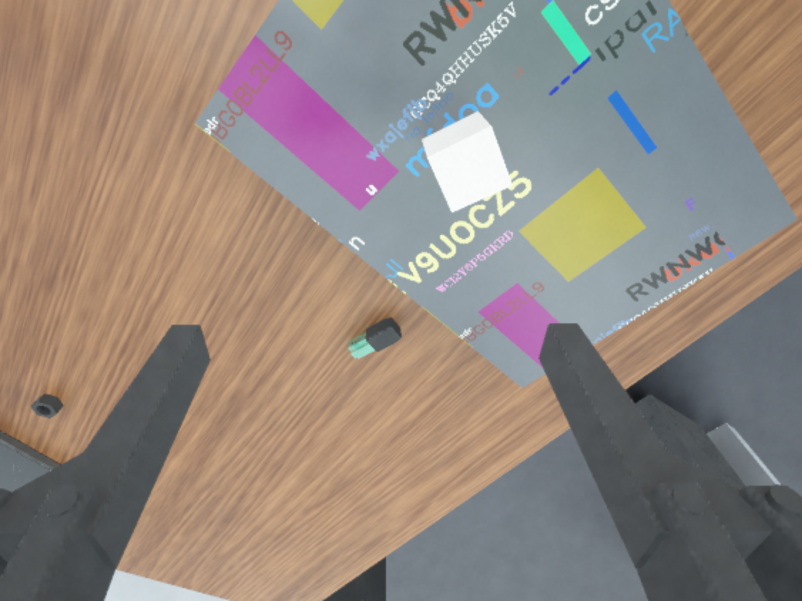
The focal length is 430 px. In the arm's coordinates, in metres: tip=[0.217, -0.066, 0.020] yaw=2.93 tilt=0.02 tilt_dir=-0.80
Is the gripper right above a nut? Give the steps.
Nut: pixel (47, 406)
Going straight down, the gripper lands at: (376, 186)
Error right in the image: about -0.244 m
Error up in the image: about -0.176 m
Image right, in the arm's axes = (cos(yaw), sin(yaw)) = (cos(2.93), sin(2.93)) = (-0.978, 0.210)
Image up, in the arm's axes = (-sin(yaw), cos(yaw)) = (-0.210, -0.978)
Move = error right * image right + error up * image up = -0.244 * (-0.978, 0.210) + (-0.176) * (-0.210, -0.978) = (0.276, 0.121) m
Goal = tip + move = (0.217, -0.066) + (0.276, 0.121) = (0.493, 0.055) m
Distance to move = sqrt(0.276^2 + 0.121^2) = 0.301 m
Lined up (within 0.02 m)? 0.301 >= 0.02, so no
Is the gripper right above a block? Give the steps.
Block: pixel (466, 161)
Going straight down, the gripper lands at: (376, 186)
Error right in the image: about 0.036 m
Error up in the image: about 0.020 m
Image right, in the arm's axes = (cos(yaw), sin(yaw)) = (cos(2.93), sin(2.93)) = (-0.978, 0.210)
Image up, in the arm's axes = (-sin(yaw), cos(yaw)) = (-0.210, -0.978)
Move = error right * image right + error up * image up = 0.036 * (-0.978, 0.210) + 0.020 * (-0.210, -0.978) = (-0.039, -0.012) m
Goal = tip + move = (0.217, -0.066) + (-0.039, -0.012) = (0.178, -0.078) m
Distance to move = sqrt((-0.039)^2 + (-0.012)^2) = 0.041 m
Lined up (within 0.02 m)? 0.041 >= 0.02, so no
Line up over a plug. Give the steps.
Plug: pixel (375, 338)
Going straight down, the gripper lands at: (376, 186)
Error right in the image: about -0.002 m
Error up in the image: about -0.107 m
Image right, in the arm's axes = (cos(yaw), sin(yaw)) = (cos(2.93), sin(2.93)) = (-0.978, 0.210)
Image up, in the arm's axes = (-sin(yaw), cos(yaw)) = (-0.210, -0.978)
Move = error right * image right + error up * image up = -0.002 * (-0.978, 0.210) + (-0.107) * (-0.210, -0.978) = (0.024, 0.104) m
Goal = tip + move = (0.217, -0.066) + (0.024, 0.104) = (0.241, 0.038) m
Distance to move = sqrt(0.024^2 + 0.104^2) = 0.107 m
Lined up before moving (within 0.02 m)? 0.107 >= 0.02, so no
